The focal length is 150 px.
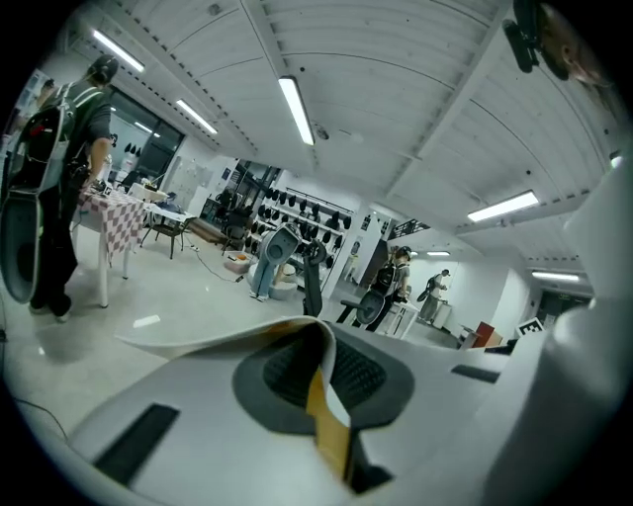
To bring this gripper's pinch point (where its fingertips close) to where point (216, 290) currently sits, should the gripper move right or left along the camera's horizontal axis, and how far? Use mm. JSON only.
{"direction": "left", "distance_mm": 1321}

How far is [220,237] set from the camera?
3.549 m

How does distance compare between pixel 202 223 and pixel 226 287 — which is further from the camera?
pixel 202 223

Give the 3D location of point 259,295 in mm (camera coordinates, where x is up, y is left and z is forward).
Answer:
(-637, 823, 2013)

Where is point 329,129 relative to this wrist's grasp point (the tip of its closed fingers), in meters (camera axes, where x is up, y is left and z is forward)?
(2.100, -0.211, 1.983)

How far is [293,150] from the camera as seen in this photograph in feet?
10.440

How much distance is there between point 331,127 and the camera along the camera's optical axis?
2.024m

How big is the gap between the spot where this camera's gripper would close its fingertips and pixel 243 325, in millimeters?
1653

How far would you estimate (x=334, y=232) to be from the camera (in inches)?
114.92

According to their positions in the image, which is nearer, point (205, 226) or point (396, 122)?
point (396, 122)

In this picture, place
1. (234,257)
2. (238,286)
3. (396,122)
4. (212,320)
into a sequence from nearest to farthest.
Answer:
1. (212,320)
2. (396,122)
3. (238,286)
4. (234,257)

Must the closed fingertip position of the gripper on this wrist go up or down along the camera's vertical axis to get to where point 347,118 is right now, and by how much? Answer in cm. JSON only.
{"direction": "up", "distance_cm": 197.9}

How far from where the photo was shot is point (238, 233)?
135.21 inches

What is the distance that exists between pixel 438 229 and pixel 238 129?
5.568 metres

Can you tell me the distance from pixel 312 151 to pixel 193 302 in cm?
343.1

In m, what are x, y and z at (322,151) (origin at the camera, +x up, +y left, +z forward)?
(2.127, -0.130, 2.827)

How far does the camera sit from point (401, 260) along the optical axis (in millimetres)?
1940

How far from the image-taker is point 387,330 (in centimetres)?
255.1

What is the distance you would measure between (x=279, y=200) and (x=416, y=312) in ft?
11.165

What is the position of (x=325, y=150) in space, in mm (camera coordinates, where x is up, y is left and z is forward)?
(2084, -188, 2735)

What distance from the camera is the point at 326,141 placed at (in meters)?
2.442

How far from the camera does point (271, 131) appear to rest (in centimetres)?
265.5

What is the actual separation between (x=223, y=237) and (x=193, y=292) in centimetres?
260.5

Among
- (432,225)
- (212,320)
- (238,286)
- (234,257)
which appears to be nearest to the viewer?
(212,320)

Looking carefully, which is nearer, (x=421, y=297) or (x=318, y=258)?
(x=318, y=258)

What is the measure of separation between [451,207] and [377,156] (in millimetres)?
1883

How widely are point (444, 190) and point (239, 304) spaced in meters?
3.748
